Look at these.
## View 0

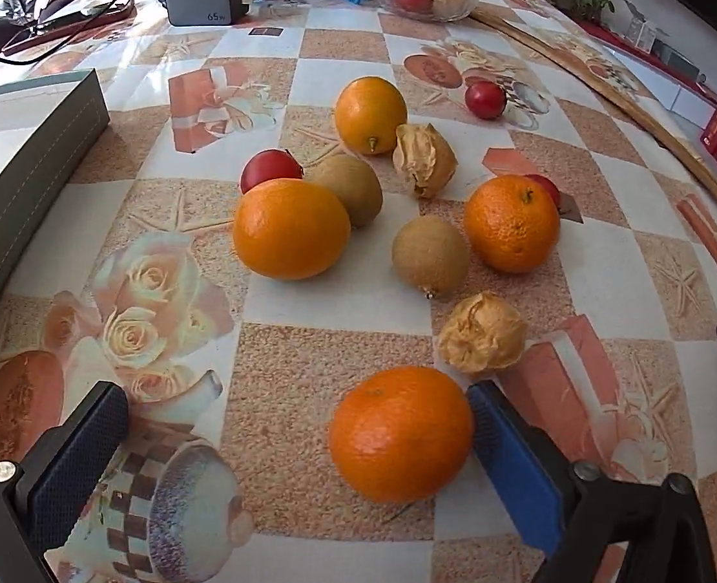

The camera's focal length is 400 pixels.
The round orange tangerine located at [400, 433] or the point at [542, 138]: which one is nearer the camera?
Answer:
The round orange tangerine located at [400, 433]
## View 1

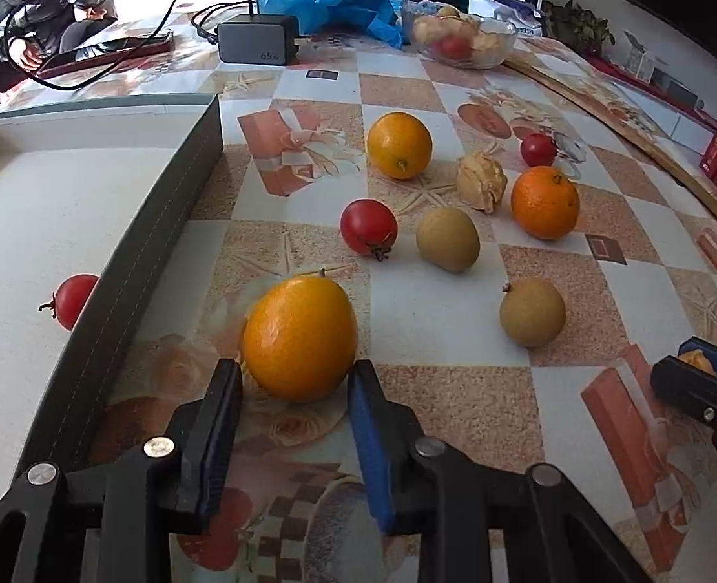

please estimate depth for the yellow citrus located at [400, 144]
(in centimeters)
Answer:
18.4 cm
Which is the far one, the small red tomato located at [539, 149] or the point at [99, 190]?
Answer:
The small red tomato located at [539, 149]
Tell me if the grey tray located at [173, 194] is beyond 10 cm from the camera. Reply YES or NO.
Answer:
YES
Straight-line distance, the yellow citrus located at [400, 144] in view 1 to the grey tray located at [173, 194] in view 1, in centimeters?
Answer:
10.9 cm
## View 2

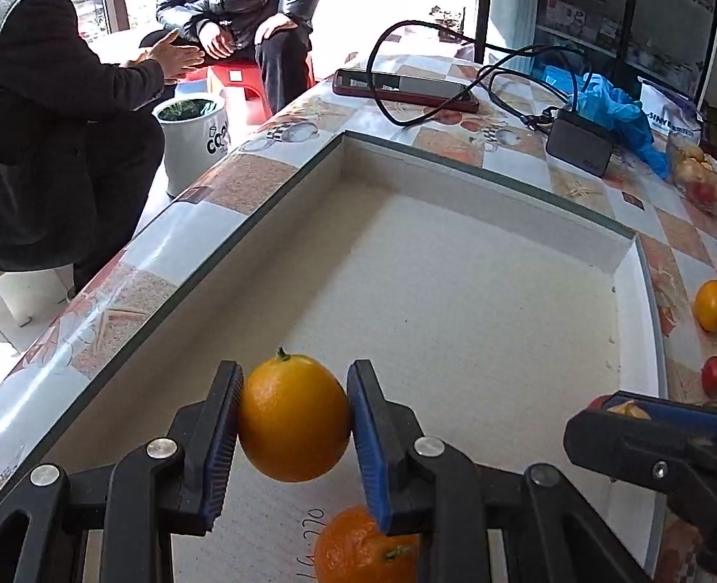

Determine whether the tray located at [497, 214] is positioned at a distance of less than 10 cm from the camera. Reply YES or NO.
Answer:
NO
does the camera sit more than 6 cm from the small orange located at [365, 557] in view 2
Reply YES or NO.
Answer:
YES
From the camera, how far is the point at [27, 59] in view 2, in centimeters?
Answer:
38.9 cm
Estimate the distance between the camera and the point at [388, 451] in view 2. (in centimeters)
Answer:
8.0 cm
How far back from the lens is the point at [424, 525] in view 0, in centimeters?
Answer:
9.8 cm
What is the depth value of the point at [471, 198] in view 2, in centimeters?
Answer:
23.6 cm
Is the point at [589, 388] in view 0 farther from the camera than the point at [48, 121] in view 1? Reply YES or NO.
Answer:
NO
